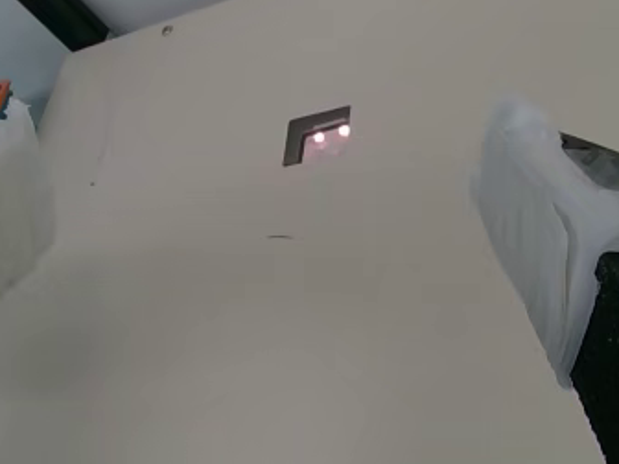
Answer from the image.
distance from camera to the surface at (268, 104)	26.5 inches
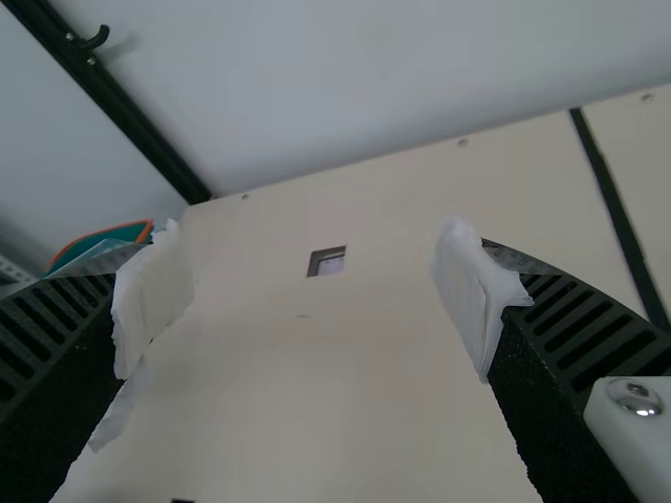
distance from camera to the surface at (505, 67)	25.4 inches
